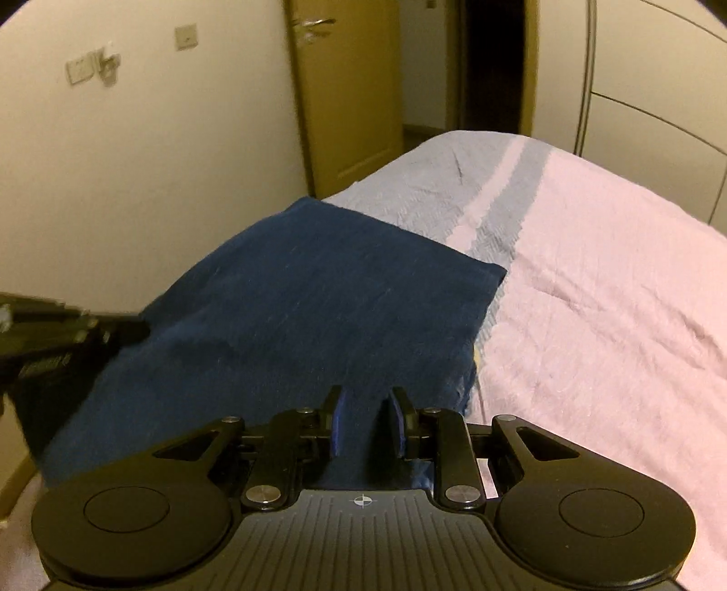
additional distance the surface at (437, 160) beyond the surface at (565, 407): 0.284 m.
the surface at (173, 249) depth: 0.988 m.
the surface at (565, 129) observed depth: 1.162 m.
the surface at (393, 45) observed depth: 1.205 m.
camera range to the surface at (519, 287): 0.329 m.
